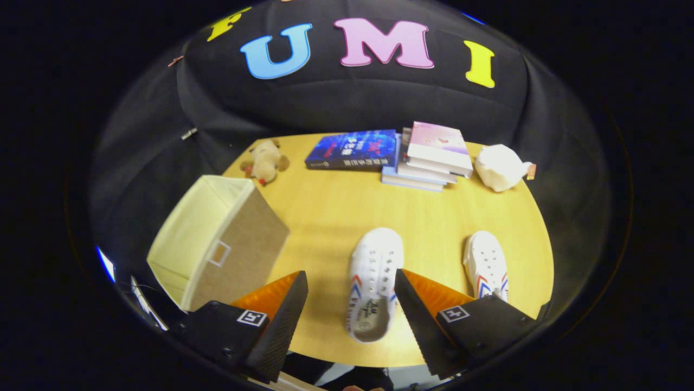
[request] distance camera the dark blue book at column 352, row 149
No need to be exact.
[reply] In this image, the depth of the dark blue book at column 352, row 149 is roughly 48 centimeters.
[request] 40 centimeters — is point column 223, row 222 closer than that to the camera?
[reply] yes
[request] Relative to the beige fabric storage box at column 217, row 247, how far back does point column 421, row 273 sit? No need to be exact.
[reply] The distance from the camera to point column 421, row 273 exceeds that to the beige fabric storage box at column 217, row 247 by 8 centimeters.
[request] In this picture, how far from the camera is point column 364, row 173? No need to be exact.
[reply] Judging by eye, point column 364, row 173 is 49 centimeters from the camera.
